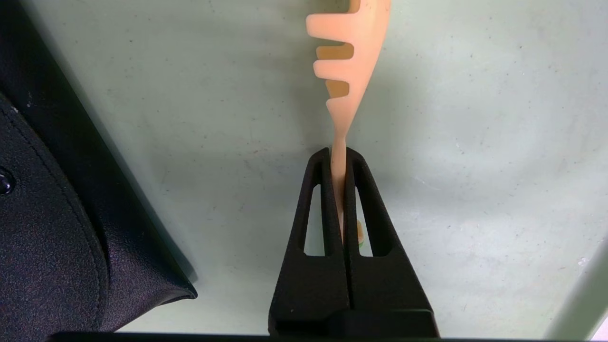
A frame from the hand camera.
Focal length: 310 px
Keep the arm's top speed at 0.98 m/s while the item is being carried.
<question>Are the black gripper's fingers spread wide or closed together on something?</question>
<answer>Closed together on something</answer>
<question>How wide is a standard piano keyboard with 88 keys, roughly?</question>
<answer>About 1.2 metres</answer>
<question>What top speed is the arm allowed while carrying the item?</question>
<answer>The arm's top speed is 0.98 m/s.</answer>
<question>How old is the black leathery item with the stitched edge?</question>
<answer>Can't tell its age from the photo</answer>
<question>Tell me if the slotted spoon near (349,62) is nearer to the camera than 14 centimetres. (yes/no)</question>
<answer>yes</answer>
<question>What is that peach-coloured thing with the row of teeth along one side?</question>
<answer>It looks like a pasta server</answer>
